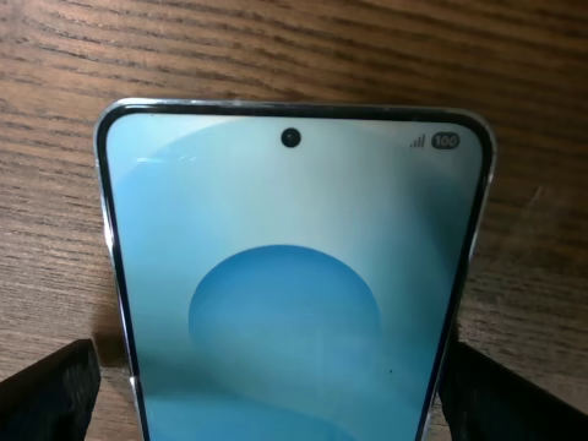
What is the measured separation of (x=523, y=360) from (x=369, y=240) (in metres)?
0.054

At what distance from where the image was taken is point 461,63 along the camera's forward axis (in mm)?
73

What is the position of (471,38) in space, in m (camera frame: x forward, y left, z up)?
(0.072, -0.031, 0.032)

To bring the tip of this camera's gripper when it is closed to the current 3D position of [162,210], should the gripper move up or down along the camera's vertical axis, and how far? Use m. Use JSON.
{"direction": "up", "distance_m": 0.036}

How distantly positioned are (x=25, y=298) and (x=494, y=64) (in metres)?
0.113

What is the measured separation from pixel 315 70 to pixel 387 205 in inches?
1.13

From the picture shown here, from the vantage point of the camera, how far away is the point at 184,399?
96 mm

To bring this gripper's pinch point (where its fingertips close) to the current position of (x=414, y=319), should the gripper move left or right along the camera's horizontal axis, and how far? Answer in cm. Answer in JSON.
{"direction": "right", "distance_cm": 3.2}

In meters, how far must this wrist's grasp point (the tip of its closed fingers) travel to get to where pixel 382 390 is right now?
0.027

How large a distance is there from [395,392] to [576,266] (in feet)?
0.162

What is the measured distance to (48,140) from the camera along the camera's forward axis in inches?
3.04

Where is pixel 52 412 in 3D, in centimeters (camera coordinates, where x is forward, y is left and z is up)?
(7.5, 4.7, -3.7)

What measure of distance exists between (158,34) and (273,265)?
0.160 feet

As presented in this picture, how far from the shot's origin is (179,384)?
94mm

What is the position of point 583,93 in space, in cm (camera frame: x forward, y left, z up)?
(7.6, -5.4, 2.4)

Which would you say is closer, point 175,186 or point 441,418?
point 175,186

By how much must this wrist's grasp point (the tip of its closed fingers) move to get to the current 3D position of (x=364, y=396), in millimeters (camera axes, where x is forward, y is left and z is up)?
(1, -22, -8)

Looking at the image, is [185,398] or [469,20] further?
[185,398]

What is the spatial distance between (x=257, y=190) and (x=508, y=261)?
0.057m

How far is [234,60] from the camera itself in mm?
72

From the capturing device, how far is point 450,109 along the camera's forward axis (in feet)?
0.249

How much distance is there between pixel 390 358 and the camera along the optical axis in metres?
0.092

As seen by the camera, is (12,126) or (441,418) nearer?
(12,126)

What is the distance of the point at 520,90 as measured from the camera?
0.075 metres

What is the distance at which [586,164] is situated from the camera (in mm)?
81
